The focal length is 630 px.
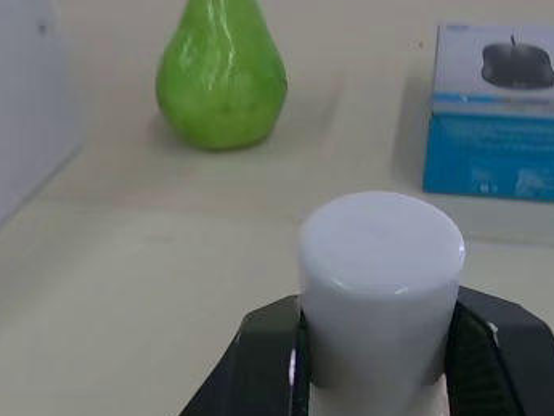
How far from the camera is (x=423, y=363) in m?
0.088

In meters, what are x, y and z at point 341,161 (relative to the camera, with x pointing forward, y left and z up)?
(0.335, -0.034, 0.024)

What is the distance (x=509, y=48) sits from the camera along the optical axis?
33.0 cm

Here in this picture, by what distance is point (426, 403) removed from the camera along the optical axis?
94 millimetres

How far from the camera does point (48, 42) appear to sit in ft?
1.065

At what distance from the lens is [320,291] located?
0.276 feet

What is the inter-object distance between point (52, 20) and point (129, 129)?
7.4 centimetres

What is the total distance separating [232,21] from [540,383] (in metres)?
0.280

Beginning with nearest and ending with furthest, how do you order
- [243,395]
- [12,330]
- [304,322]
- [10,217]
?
[243,395] < [304,322] < [12,330] < [10,217]

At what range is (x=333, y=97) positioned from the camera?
0.398 meters

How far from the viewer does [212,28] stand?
313 mm

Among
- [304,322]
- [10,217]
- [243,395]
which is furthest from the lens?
[10,217]

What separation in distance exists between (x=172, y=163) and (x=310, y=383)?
26.1cm

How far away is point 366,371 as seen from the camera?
87mm

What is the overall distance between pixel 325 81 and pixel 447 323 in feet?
1.124

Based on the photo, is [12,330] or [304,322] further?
[12,330]

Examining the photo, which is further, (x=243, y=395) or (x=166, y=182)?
(x=166, y=182)

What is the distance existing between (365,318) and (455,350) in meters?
0.016

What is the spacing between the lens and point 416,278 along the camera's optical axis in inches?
3.15

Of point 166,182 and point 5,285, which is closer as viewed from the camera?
point 5,285

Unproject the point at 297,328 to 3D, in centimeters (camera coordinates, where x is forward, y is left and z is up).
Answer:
(8.3, -0.3, -1.6)

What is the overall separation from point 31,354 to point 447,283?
19.5cm

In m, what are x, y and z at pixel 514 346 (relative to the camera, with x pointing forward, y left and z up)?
(0.072, -0.028, -0.016)
